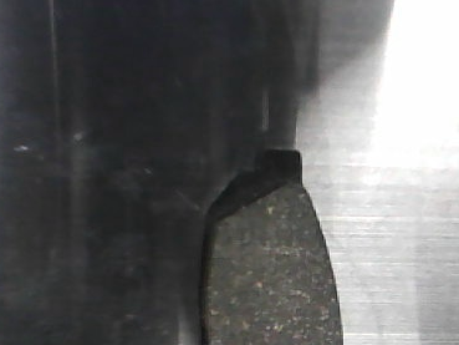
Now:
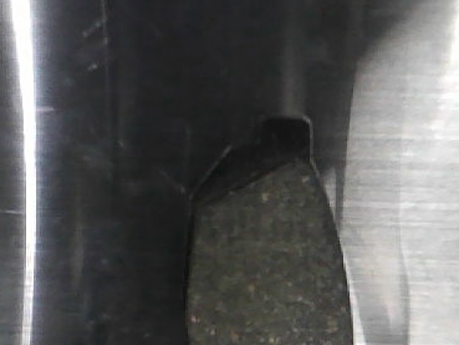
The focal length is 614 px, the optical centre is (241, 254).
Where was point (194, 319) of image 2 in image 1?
[213, 312]
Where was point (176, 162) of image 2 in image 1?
[191, 185]
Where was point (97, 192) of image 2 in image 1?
[125, 210]
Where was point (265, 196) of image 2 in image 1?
[270, 209]
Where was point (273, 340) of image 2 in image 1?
[277, 327]
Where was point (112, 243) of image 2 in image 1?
[137, 253]
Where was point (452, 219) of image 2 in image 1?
[412, 230]
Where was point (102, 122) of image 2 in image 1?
[131, 153]
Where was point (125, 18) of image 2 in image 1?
[151, 69]
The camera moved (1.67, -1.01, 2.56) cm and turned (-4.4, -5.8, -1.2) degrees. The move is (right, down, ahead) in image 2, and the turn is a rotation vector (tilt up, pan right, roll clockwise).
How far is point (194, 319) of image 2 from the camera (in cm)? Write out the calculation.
Same point in image 1: (213, 312)
Lens distortion: small
With the camera's turn undone = (213, 312) rotated by (4.4, 5.8, 1.2) degrees = (275, 265)
Parallax in x = 275 - 194 = 81 px
Pixels from centre = 275 - 241 = 34 px
Depth = (focal length * move right - pixels from centre * move ahead) / parallax = (614 * 1.67 - 34 * 2.56) / 81 = (1025.38 - 87.04) / 81 = 938.34 / 81 = 11.6 cm
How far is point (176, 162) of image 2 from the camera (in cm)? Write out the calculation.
Same point in image 1: (191, 185)
Lens distortion: small
With the camera's turn undone = (191, 185) rotated by (4.4, 5.8, 1.2) degrees = (255, 137)
Parallax in x = 255 - 176 = 79 px
Pixels from centre = 255 - 241 = 14 px
Depth = (focal length * move right - pixels from centre * move ahead) / parallax = (614 * 1.67 - 14 * 2.56) / 79 = (1025.38 - 35.84) / 79 = 989.54 / 79 = 12.5 cm
